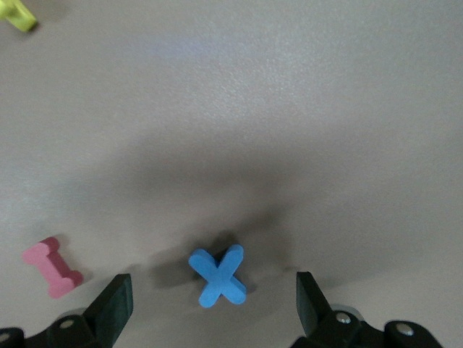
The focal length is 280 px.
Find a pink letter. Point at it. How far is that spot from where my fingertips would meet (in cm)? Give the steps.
Where the fingertips would meet: at (214, 277), depth ≈ 16.4 cm
Pink letter: at (51, 266), depth ≈ 14.9 cm
Ahead = object depth - fingertip depth = 14.9 - 16.4 = -1.5 cm
Right of the fingertips ≈ -8.7 cm
Down from the fingertips ≈ -1.1 cm
Straight-line distance = sqrt(ahead^2 + right^2 + down^2) = sqrt((-1.5)^2 + (-8.7)^2 + (-1.1)^2) = 8.9 cm
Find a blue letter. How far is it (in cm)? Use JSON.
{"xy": [218, 275], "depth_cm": 14.8}
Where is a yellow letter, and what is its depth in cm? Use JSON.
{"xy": [16, 14], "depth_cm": 12.5}
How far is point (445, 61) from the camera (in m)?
0.135
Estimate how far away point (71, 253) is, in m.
0.155
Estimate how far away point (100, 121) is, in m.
0.143
